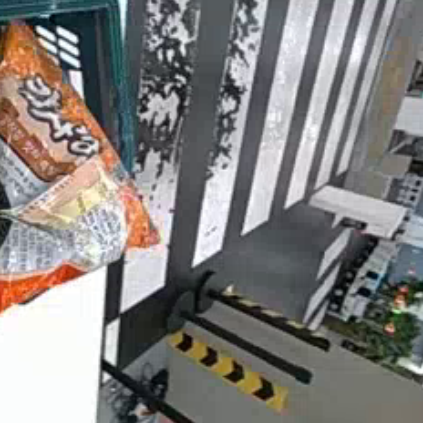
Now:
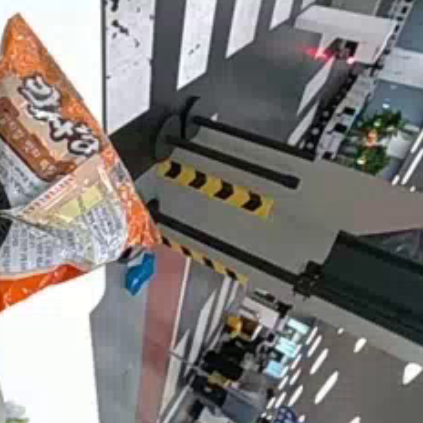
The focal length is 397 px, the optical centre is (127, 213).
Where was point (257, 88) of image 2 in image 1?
[274, 258]
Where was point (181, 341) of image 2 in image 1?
out of view
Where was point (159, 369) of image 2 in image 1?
out of view
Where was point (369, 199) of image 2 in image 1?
[390, 399]
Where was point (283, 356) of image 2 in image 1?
out of view
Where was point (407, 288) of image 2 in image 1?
out of view
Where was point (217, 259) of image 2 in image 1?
out of view
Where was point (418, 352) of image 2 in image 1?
out of view
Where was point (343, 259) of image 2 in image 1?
out of view
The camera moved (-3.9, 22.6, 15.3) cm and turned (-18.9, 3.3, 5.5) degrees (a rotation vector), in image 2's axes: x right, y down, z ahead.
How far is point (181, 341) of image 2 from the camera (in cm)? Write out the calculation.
Same point in image 1: out of view, so can't triangulate
Depth ≈ 601.5 cm
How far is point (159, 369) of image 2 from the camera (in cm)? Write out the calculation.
Same point in image 1: out of view, so can't triangulate
Depth ≈ 549.9 cm
